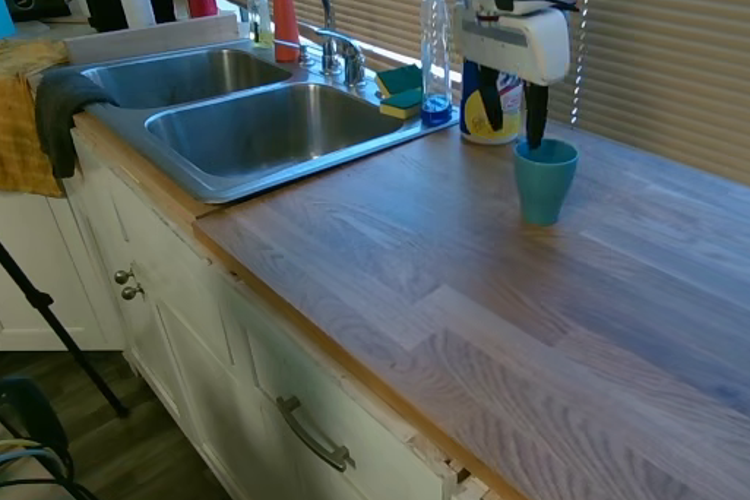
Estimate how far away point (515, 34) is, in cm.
64.1
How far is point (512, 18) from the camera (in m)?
0.612
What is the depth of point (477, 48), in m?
0.723
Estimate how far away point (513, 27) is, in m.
0.633
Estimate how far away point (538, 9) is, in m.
0.604
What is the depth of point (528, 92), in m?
0.672
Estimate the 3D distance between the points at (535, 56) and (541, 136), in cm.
12.4
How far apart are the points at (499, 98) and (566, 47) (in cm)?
16.5
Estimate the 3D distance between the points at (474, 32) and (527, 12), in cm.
13.2
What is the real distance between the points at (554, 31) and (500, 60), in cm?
9.6
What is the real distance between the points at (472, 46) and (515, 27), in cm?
10.9
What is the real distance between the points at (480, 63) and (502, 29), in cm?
8.9
